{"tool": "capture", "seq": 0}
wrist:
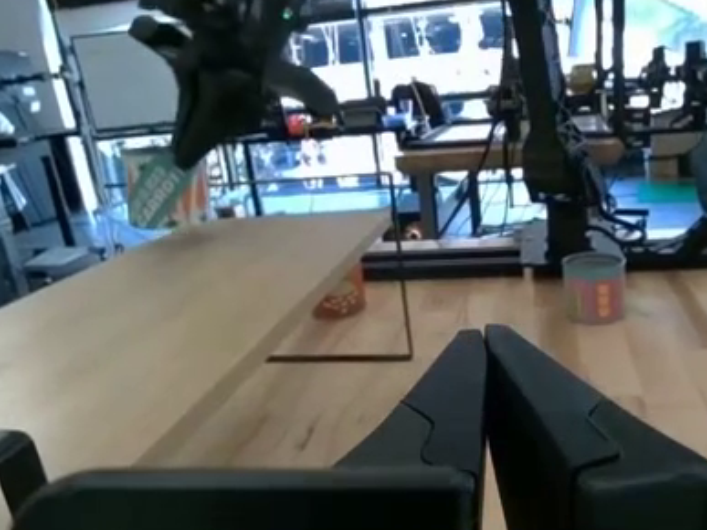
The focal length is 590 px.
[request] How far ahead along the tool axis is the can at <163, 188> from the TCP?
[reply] Approximately 340 millimetres
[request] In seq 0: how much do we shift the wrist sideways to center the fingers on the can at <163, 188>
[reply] Left: 211 millimetres
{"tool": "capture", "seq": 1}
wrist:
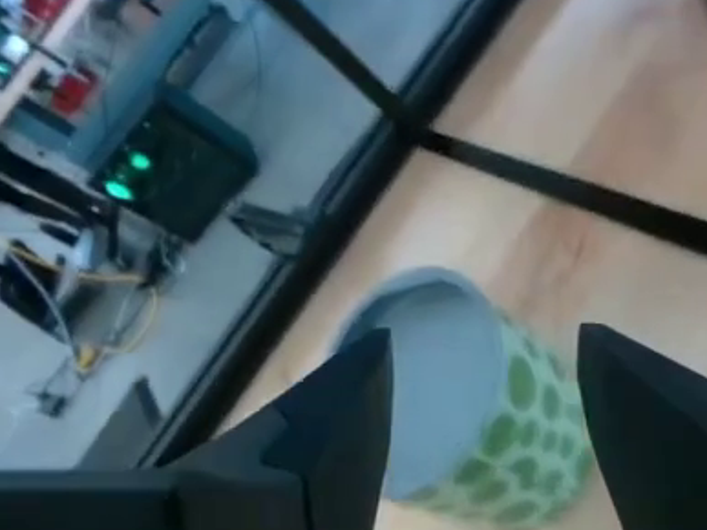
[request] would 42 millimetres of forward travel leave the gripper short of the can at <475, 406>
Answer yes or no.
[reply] No
